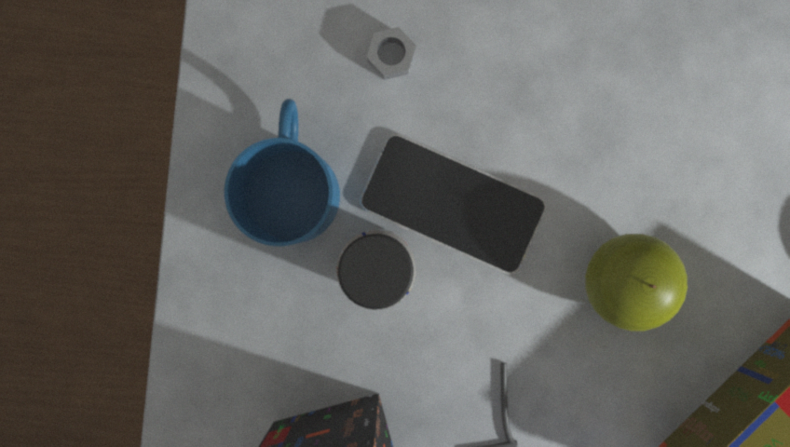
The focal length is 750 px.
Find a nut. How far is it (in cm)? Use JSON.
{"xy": [387, 38], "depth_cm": 65.6}
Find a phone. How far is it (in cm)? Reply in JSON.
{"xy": [453, 204], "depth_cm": 66.5}
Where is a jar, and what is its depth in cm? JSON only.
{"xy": [376, 269], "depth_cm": 54.3}
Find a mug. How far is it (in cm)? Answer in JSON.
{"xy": [281, 187], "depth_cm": 66.9}
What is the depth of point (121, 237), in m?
1.54
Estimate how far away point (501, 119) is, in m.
0.67
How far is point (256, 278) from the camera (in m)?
0.67
